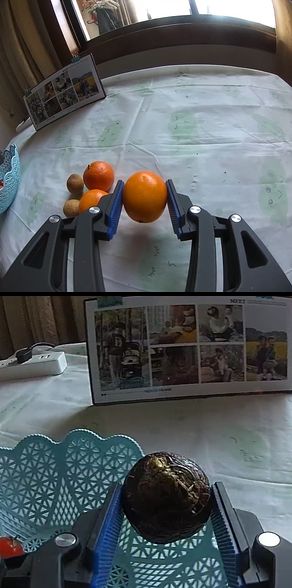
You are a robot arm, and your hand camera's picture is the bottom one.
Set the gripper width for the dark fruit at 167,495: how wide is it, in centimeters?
Something like 3.9 centimeters.
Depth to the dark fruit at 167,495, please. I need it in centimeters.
Depth: 10.2 centimeters.
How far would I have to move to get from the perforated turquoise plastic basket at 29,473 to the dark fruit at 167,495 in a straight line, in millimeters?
Close to 156 millimeters.
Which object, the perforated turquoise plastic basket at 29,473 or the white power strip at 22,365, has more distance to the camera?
That would be the white power strip.
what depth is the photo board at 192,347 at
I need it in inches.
Estimated at 13.4 inches.
